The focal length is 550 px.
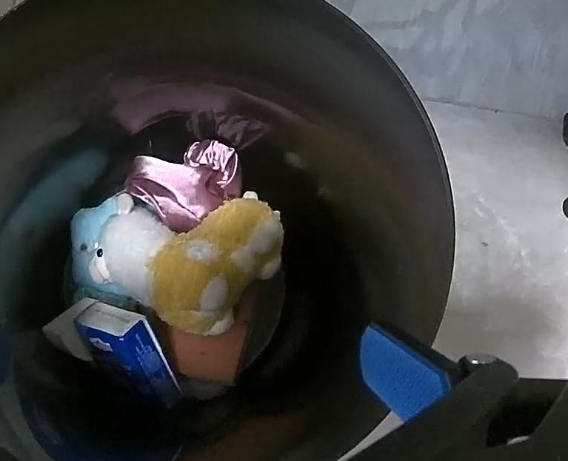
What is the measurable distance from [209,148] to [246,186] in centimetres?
4.0

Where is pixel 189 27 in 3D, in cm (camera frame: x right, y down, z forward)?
(-4.3, -9.7, 24.8)

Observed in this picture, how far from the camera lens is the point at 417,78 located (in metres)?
0.542

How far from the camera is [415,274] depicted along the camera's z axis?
23.7 centimetres

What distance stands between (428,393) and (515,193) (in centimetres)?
48.4

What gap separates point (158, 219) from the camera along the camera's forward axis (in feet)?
1.241

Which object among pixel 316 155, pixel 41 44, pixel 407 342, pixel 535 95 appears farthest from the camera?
pixel 535 95

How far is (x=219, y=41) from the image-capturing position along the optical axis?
0.259 meters

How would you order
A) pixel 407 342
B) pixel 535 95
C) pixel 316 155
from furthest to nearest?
pixel 535 95 → pixel 316 155 → pixel 407 342

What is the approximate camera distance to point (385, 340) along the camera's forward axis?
129mm

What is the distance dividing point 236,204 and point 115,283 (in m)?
0.097

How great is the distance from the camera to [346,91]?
25.2 centimetres

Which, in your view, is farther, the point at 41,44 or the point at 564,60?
the point at 564,60

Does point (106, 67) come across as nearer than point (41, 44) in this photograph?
No

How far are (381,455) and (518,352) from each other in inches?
19.45

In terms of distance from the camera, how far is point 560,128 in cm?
56.9

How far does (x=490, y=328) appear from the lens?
1.651ft

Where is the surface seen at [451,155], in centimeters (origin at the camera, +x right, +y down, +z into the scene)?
(16.9, -7.2, 53.2)

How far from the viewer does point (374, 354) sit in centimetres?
13.5

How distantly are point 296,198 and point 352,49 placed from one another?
16.1cm

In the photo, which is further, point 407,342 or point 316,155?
point 316,155

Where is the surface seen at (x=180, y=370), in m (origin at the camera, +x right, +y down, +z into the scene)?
(-0.069, 0.097, 0.370)

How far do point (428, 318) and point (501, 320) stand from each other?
341 millimetres
